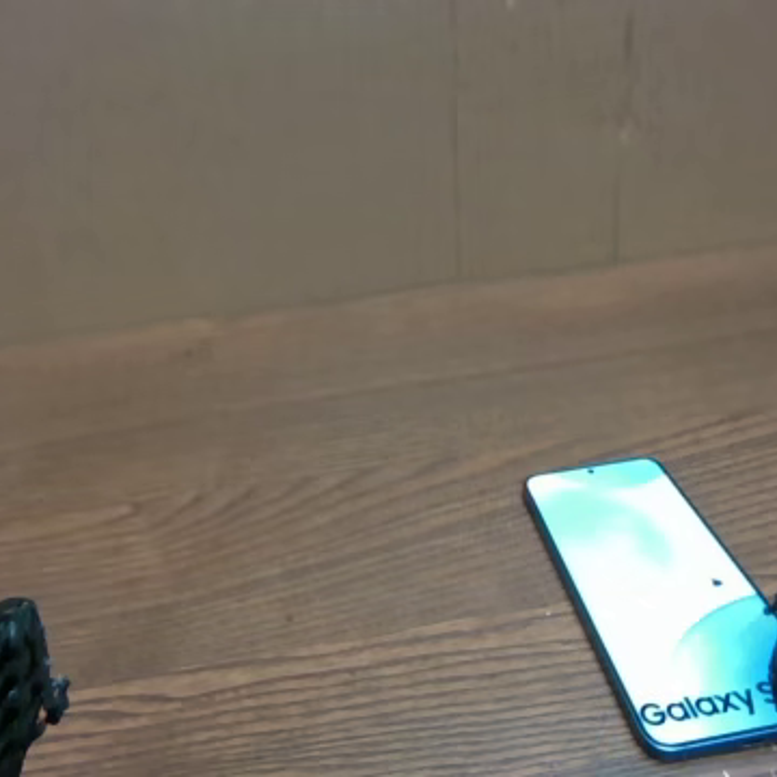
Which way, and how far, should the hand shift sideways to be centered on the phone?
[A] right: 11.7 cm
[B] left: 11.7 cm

[A]

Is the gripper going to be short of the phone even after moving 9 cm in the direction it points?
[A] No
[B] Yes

[B]

